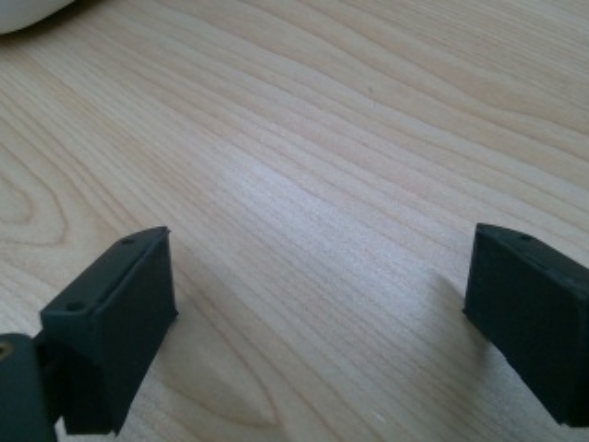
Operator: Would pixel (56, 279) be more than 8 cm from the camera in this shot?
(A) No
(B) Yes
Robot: (B)
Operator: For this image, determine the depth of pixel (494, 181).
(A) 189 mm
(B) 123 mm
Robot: (B)
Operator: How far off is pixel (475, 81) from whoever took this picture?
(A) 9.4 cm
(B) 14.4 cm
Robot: (B)
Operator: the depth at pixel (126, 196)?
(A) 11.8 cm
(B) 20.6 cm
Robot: (A)
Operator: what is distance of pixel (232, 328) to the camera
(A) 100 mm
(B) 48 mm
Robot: (A)
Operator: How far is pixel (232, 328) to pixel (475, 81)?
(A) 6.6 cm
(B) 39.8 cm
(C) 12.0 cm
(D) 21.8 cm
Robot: (C)
